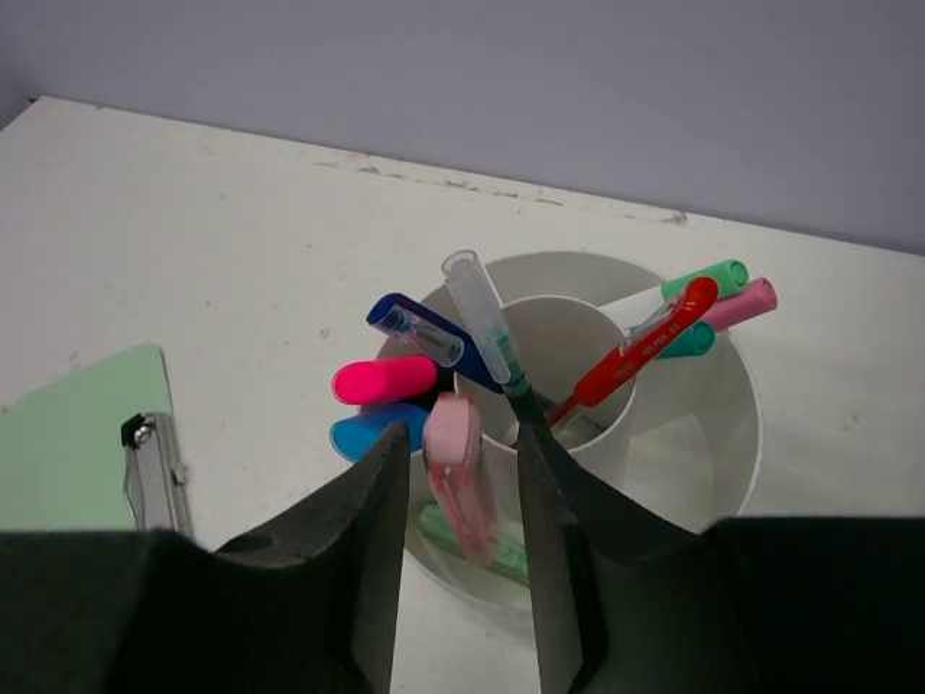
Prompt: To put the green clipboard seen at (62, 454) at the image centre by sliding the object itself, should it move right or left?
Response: Right

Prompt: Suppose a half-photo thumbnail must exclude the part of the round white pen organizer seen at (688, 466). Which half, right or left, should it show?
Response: Left

